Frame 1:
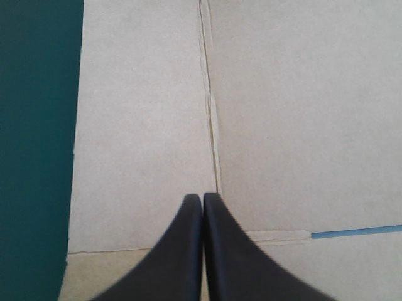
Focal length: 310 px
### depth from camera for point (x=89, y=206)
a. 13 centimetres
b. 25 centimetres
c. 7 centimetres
b

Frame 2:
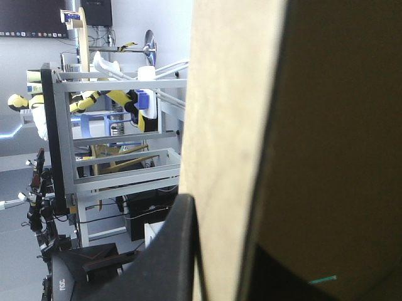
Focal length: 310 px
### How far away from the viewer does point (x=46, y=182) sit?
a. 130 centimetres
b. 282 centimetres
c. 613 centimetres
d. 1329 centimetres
b

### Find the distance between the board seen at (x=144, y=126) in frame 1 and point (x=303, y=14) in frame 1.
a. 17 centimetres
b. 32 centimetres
a

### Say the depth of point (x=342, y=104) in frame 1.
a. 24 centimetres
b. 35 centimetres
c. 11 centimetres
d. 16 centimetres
a

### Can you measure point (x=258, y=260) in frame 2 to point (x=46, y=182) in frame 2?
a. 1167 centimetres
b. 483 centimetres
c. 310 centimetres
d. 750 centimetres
c

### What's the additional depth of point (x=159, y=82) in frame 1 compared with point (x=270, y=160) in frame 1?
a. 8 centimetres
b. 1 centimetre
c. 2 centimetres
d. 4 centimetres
d

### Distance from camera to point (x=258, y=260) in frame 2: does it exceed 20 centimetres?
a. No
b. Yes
a

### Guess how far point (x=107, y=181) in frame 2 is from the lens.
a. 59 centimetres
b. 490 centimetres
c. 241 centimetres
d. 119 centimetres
c

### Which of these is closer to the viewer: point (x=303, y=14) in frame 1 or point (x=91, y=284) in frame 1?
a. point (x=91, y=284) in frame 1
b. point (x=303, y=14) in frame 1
a

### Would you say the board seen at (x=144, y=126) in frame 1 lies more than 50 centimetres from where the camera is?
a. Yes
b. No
b

